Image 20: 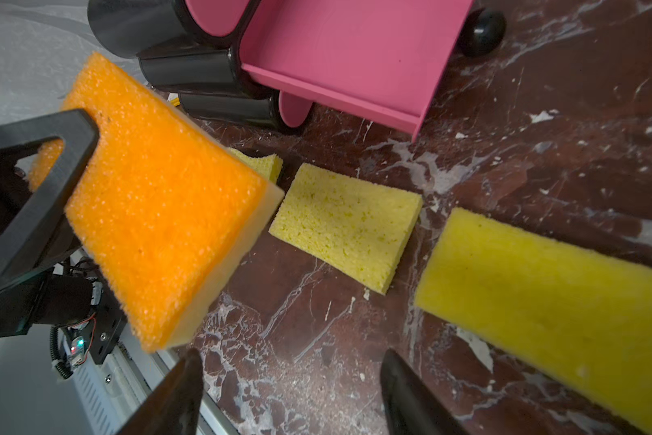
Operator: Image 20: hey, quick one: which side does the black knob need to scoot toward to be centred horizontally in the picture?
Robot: Left
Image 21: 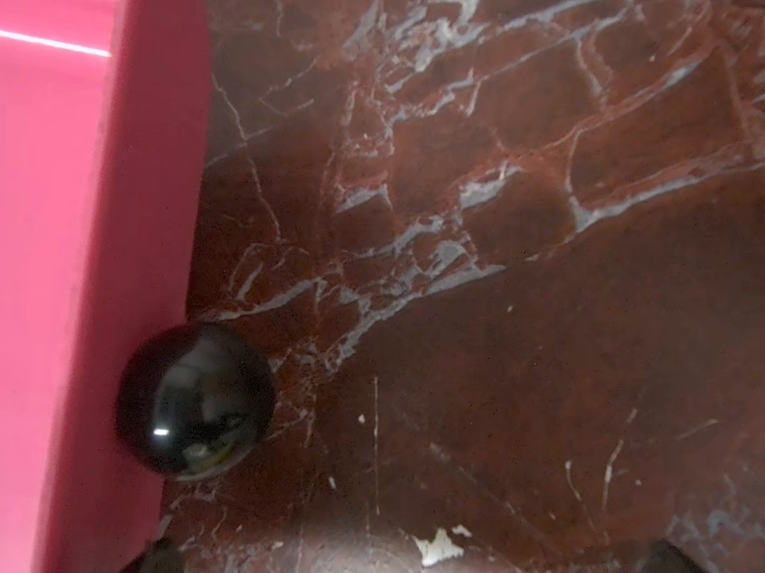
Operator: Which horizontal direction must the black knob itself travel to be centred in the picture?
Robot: Right
